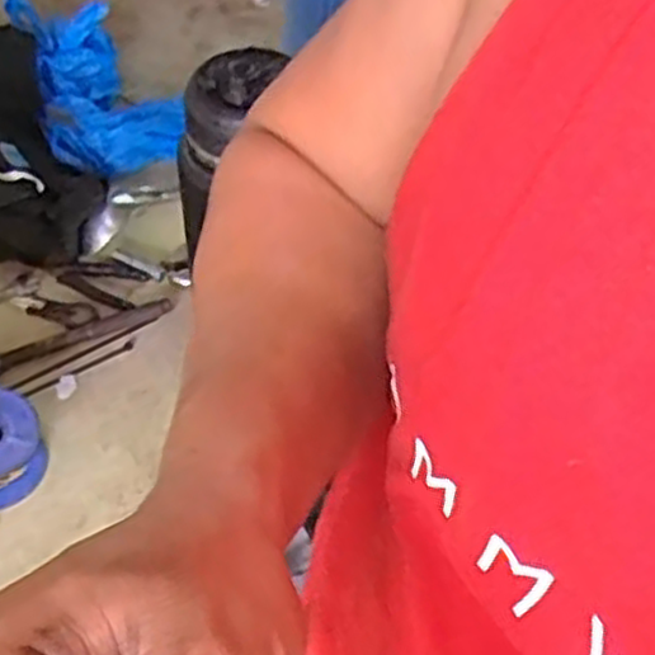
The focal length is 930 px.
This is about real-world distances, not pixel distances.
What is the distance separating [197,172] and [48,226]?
0.28m

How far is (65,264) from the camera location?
99.8 centimetres

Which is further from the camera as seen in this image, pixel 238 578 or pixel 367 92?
pixel 367 92

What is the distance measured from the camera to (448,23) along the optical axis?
1.016ft

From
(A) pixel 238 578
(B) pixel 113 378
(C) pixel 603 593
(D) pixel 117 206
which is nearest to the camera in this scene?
(A) pixel 238 578

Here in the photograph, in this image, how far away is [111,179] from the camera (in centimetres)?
106.9

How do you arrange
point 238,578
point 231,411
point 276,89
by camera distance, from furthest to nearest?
point 276,89 → point 231,411 → point 238,578

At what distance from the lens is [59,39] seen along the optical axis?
1.15m

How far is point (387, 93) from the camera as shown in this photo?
35.1cm

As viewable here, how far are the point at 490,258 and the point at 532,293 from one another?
0.054 feet

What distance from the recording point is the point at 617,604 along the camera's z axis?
0.25m

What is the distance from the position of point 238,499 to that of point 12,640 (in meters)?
0.08

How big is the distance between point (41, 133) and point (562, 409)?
94.3 centimetres

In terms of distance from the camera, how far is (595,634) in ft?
0.87

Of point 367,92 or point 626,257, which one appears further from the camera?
point 367,92

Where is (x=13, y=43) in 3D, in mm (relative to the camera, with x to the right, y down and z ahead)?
(-371, -333, 1102)

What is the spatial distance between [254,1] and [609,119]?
128.0cm

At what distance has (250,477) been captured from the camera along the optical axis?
0.28 m

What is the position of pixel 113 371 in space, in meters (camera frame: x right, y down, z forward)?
(-0.214, 0.044, 0.920)

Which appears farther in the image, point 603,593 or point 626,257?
point 603,593

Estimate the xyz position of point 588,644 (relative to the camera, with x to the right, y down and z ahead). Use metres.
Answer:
(0.074, 0.091, 0.267)

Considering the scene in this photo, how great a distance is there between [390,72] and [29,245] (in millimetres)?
732

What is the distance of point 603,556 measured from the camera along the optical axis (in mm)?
255
